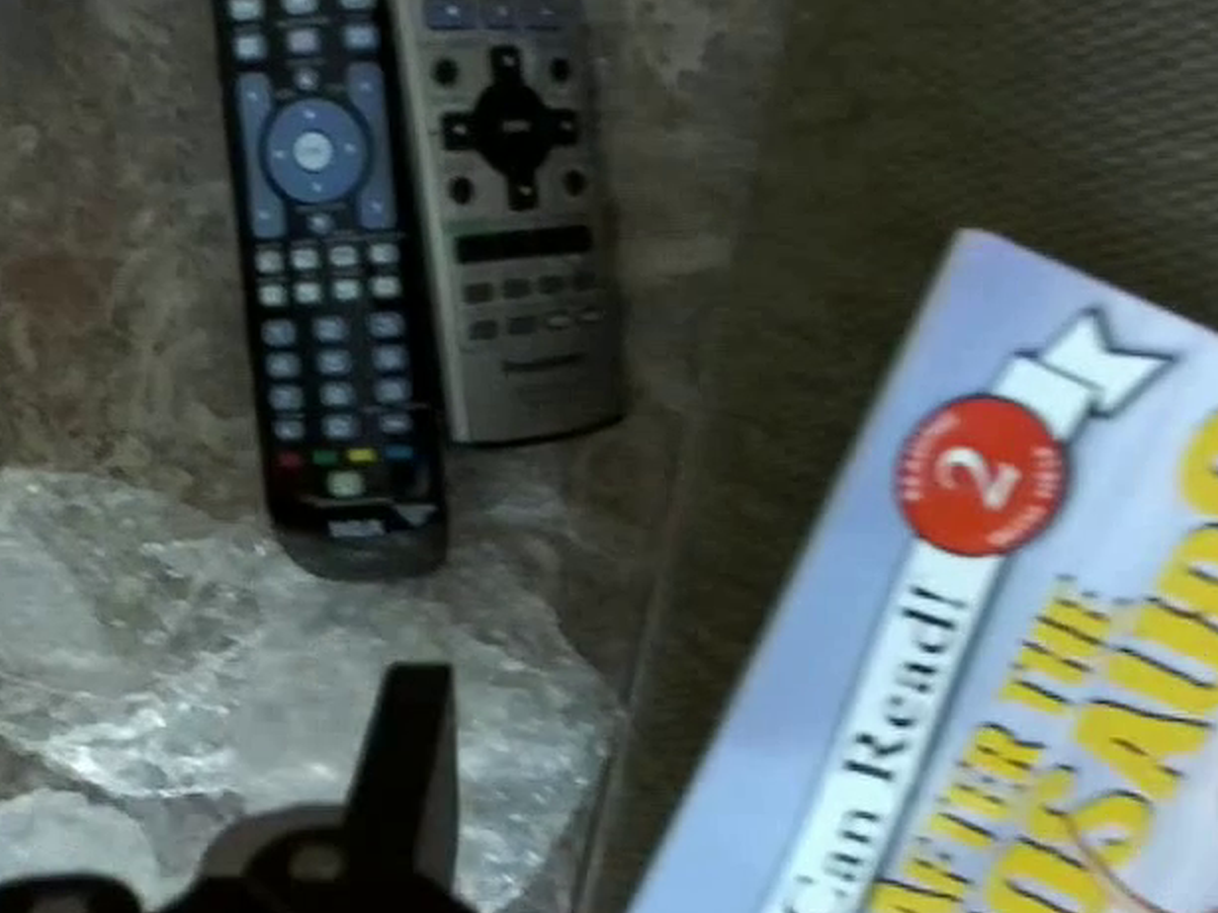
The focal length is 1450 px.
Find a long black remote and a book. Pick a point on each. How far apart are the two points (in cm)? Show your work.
Long black remote: pixel (329, 230), depth ≈ 36.8 cm
Book: pixel (1130, 510), depth ≈ 23.2 cm
Gap in the image plane ≈ 16.8 cm
Depth gap = 36.8 - 23.2 = 13.6 cm
Straight-line distance = √(gap in the image plane² + depth gap²) = √(16.8² + 13.6²) = 21.6 cm
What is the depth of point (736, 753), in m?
0.249
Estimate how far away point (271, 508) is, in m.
0.386
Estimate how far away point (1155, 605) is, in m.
0.235
